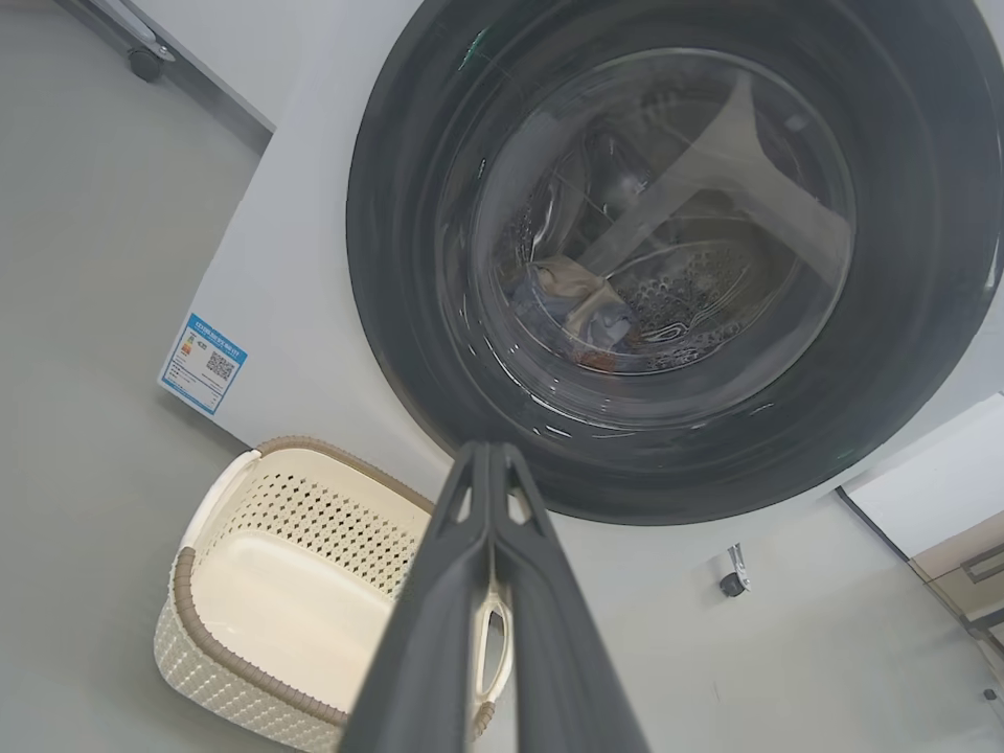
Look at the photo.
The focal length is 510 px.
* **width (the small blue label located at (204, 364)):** 0.063 metres.
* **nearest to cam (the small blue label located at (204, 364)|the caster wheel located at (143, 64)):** The small blue label.
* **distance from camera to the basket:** 0.502 metres.
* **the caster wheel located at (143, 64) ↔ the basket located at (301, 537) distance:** 0.825 metres.
